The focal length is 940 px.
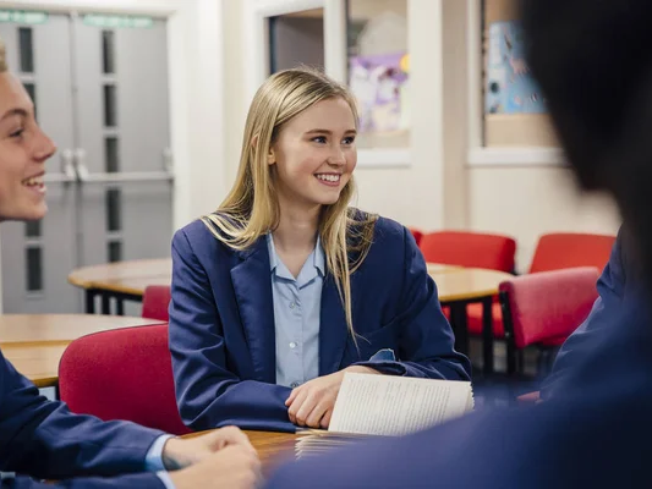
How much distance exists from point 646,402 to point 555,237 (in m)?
5.08

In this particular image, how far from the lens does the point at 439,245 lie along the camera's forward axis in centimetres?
559

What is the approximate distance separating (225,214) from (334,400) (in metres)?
0.63

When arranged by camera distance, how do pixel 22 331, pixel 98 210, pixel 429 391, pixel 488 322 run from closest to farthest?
pixel 429 391
pixel 22 331
pixel 488 322
pixel 98 210

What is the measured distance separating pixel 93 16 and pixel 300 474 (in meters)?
8.46

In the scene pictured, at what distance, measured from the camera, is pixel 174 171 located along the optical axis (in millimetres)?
8909

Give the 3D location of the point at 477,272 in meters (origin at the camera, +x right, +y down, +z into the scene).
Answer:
(0.78, 0.14, 4.83)

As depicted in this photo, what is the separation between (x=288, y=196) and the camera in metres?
2.34

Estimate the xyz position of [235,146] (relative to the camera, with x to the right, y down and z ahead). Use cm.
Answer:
(-84, -91, 868)

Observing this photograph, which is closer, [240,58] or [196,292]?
[196,292]

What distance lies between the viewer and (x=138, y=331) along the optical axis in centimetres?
231

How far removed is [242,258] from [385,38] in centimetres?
524

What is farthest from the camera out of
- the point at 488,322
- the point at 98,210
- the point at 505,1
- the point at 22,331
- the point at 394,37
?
the point at 98,210

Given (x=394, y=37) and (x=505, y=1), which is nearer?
(x=505, y=1)

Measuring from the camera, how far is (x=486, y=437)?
375 millimetres

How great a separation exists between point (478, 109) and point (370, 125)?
3.61 ft

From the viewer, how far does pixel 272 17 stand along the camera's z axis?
333 inches

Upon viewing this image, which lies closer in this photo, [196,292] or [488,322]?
[196,292]

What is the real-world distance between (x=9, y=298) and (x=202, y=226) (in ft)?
20.8

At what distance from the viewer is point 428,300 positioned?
2.26m

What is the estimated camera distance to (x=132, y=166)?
8607 mm

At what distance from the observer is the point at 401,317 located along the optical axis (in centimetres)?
224

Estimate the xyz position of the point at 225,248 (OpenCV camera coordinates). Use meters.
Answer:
(-0.24, 0.01, 2.21)
